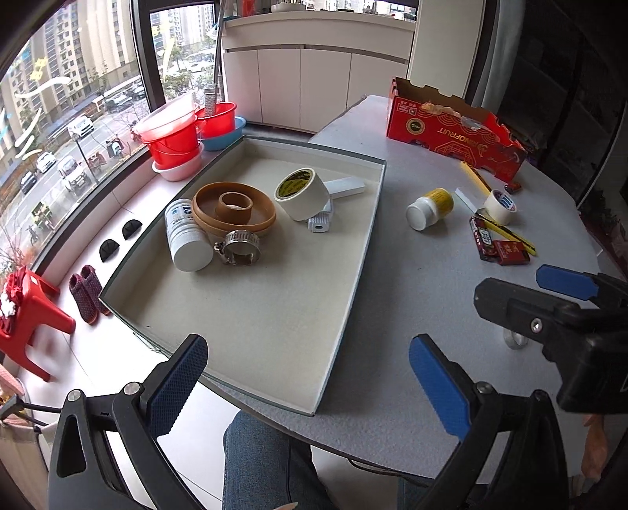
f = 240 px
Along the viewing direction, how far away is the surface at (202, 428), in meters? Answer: roughly 0.541 m
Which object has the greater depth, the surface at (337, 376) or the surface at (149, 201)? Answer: the surface at (149, 201)
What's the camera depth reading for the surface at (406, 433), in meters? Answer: roughly 0.144 m
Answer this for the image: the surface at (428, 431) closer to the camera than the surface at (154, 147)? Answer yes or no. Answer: yes
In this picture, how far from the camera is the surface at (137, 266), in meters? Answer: roughly 0.196 m
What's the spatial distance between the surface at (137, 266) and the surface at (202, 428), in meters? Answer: roughly 0.603 m
